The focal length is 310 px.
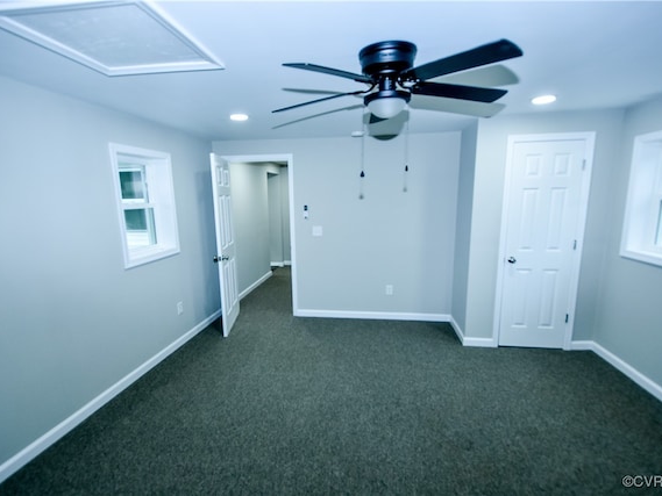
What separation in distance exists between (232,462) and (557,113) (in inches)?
149

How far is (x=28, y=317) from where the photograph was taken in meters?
1.83

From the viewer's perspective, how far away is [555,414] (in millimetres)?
2280

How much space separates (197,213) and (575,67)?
3.52 m

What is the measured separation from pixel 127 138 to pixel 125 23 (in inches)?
61.1

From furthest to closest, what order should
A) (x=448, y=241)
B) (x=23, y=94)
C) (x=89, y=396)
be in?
(x=448, y=241)
(x=89, y=396)
(x=23, y=94)

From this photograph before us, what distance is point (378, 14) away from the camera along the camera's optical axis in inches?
47.7

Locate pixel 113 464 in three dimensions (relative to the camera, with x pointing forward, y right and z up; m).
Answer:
(1.84, -1.33, -1.32)

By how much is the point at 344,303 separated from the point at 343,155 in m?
1.89

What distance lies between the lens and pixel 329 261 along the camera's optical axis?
13.1 ft

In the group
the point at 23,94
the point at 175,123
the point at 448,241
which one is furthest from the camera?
the point at 448,241

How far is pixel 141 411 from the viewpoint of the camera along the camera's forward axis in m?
2.28

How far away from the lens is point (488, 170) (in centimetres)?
298

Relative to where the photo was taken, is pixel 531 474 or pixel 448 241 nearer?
pixel 531 474

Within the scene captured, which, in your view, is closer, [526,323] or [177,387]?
[177,387]

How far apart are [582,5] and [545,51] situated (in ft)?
1.29

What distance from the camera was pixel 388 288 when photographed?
3.94 m

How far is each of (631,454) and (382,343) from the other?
194 cm

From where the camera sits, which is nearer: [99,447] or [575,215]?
[99,447]

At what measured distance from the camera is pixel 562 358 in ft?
9.94

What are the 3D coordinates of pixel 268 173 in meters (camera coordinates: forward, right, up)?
(6.32, -1.31, 1.54)

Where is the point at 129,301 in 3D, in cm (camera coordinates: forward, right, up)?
(259, -173, -46)

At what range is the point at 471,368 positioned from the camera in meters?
2.87
